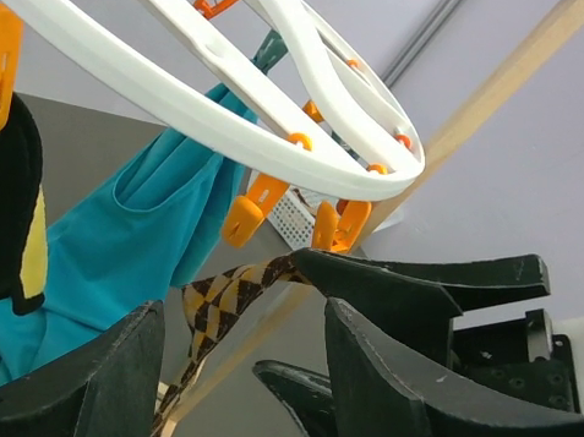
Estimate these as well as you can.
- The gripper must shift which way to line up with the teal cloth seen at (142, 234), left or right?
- Left!
